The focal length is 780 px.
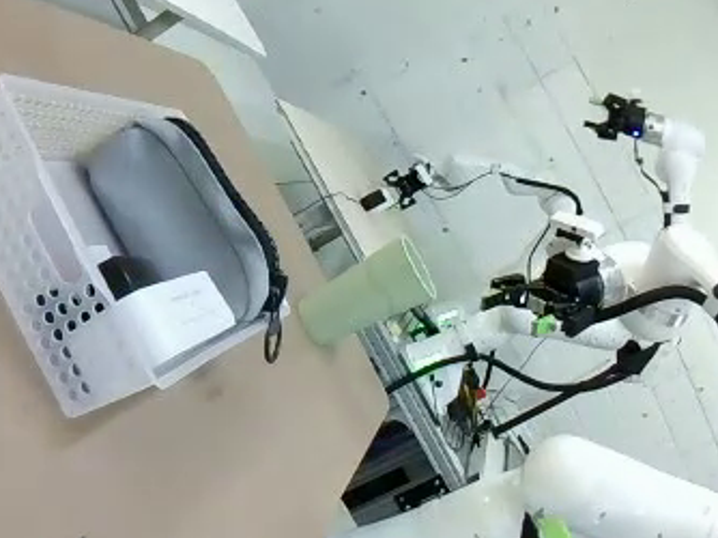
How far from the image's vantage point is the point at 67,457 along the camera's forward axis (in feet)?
1.412

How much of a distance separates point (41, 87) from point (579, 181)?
3.173 m

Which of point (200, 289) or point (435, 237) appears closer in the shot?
point (200, 289)

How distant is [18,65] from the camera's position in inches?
23.82

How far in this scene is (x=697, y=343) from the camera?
131.97 inches

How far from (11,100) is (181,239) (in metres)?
0.216

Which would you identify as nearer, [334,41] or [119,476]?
[119,476]

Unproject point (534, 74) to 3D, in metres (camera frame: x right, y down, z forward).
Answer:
(0.798, -0.868, 3.386)

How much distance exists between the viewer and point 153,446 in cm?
52.2

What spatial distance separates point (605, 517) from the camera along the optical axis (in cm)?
85.2

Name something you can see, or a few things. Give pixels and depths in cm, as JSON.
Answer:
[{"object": "basket", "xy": [9, 183], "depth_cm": 42.7}]

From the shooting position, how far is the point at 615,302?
3.578 ft

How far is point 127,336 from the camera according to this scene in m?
0.422

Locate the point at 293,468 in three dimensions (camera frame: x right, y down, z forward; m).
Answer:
(-0.060, 0.187, 0.719)

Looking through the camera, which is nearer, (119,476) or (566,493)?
(119,476)

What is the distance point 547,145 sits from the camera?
3412 millimetres

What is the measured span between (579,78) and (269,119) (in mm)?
1815

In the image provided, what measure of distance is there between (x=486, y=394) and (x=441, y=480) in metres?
0.709
